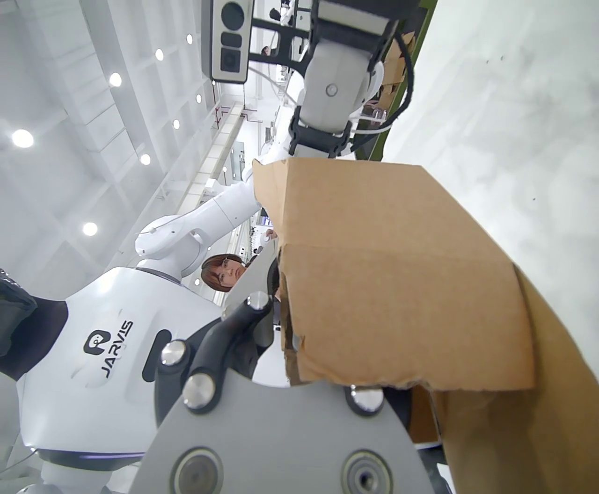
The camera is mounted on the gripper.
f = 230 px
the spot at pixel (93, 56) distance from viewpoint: 3519 mm
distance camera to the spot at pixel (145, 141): 4821 mm
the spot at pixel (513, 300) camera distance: 66 mm
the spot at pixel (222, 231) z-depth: 527 mm
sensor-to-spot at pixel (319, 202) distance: 95 mm
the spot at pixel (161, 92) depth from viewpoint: 4924 mm
